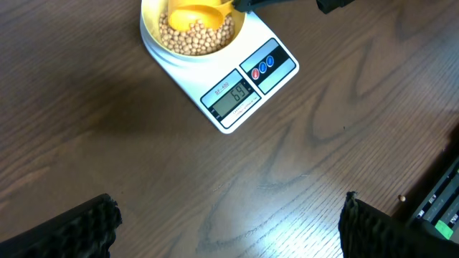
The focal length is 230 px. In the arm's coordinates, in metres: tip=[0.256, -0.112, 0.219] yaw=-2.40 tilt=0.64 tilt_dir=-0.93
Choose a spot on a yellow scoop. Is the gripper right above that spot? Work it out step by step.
Yellow scoop: pixel (188, 11)
Spot straight below the gripper: (216, 183)
Offset right in the picture ≈ -0.042 m
Offset up in the picture ≈ 0.216 m
Picture right, in the arm's axes = (cos(yaw), sin(yaw)) = (cos(-2.40), sin(-2.40)) = (-0.737, -0.675)
Picture up, in the arm's axes = (-sin(yaw), cos(yaw)) = (0.675, -0.737)
Move = offset right · picture right + offset up · picture up = -0.042 · (-0.737, -0.675) + 0.216 · (0.675, -0.737) = (0.177, -0.131) m
Target = tip + move = (0.256, -0.112) + (0.177, -0.131) = (0.433, -0.243) m
Length of the move = √(0.177² + (-0.131)²) = 0.220 m
Lined up (within 0.02 m)? 0.220 ≥ 0.02, so no
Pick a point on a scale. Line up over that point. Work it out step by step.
Scale: pixel (230, 82)
Spot straight below the gripper: (216, 183)
Offset right in the picture ≈ 0.015 m
Offset up in the picture ≈ 0.138 m
Picture right, in the arm's axes = (cos(yaw), sin(yaw)) = (cos(-2.40), sin(-2.40)) = (-0.737, -0.675)
Picture up, in the arm's axes = (-sin(yaw), cos(yaw)) = (0.675, -0.737)
Move = offset right · picture right + offset up · picture up = 0.015 · (-0.737, -0.675) + 0.138 · (0.675, -0.737) = (0.082, -0.112) m
Target = tip + move = (0.256, -0.112) + (0.082, -0.112) = (0.338, -0.224) m
Length of the move = √(0.082² + (-0.112)²) = 0.139 m
Lined up to begin with (within 0.02 m)? 0.139 ≥ 0.02, so no
